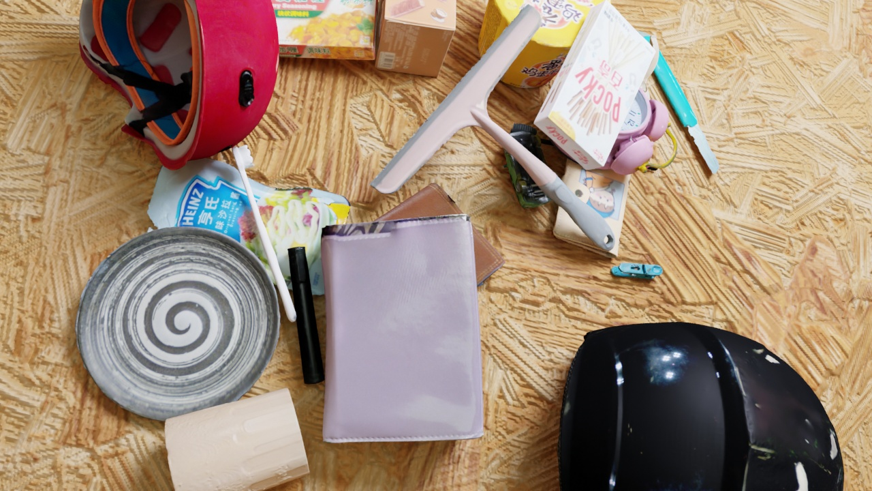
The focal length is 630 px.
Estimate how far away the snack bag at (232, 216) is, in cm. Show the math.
Endpoints: (153, 189), (320, 244)
Real size ≈ 17.5 cm
Apparent size = √((320 - 153)² + (244 - 189)²) = 176 px
Depth = focal length × real size / apparent size = 630 × 17.5 / 176 = 62.6 cm
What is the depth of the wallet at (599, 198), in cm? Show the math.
Endpoints: (603, 169), (588, 250)
Real size ≈ 9.4 cm
Apparent size = √((603 - 588)² + (250 - 169)²) = 82 px
Depth = focal length × real size / apparent size = 630 × 9.4 / 82 = 72.2 cm
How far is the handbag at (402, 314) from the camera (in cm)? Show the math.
Endpoints: (402, 218), (402, 441)
Real size ≈ 20.6 cm
Apparent size = 441 - 218 = 223 px
Depth = focal length × real size / apparent size = 630 × 20.6 / 223 = 58.2 cm
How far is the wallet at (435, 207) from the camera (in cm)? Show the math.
Endpoints: (405, 200), (503, 264)
Real size ≈ 12.4 cm
Apparent size = √((503 - 405)² + (264 - 200)²) = 117 px
Depth = focal length × real size / apparent size = 630 × 12.4 / 117 = 66.8 cm
